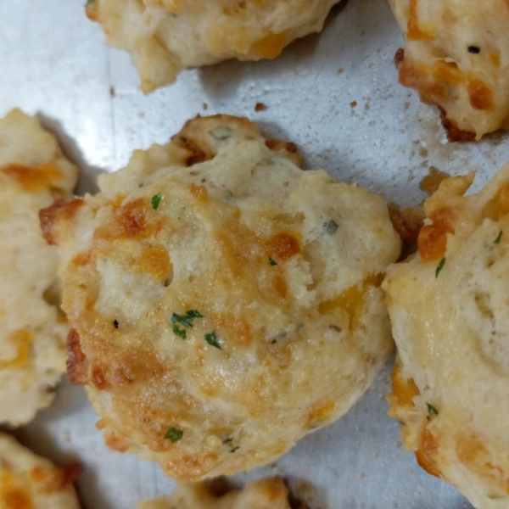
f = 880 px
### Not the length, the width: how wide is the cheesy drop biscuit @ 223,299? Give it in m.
~0.070m

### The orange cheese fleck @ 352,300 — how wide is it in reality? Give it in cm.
~0.6cm

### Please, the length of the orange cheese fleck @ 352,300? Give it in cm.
~1.4cm

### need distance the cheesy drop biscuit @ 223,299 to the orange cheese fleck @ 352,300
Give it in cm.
~2.7cm

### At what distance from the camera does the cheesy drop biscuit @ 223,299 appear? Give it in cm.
~17.1cm

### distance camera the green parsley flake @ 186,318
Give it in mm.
~172mm

